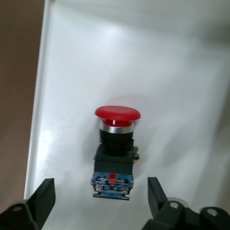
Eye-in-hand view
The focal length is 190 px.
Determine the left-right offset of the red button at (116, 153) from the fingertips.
right: 1.4 cm
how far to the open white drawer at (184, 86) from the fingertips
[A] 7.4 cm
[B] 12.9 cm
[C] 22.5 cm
B
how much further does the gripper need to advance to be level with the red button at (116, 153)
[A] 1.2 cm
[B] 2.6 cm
A
